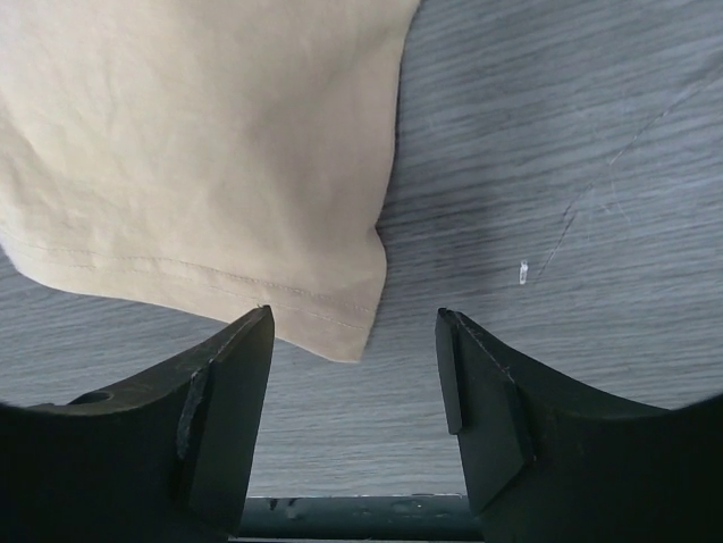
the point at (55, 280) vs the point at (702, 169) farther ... the point at (55, 280)
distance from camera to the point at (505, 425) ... 8.5cm
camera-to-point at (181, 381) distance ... 8.4cm
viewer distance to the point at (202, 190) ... 16.6cm
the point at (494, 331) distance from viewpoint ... 16.3cm
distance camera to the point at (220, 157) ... 15.8cm
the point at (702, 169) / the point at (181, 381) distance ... 15.3cm
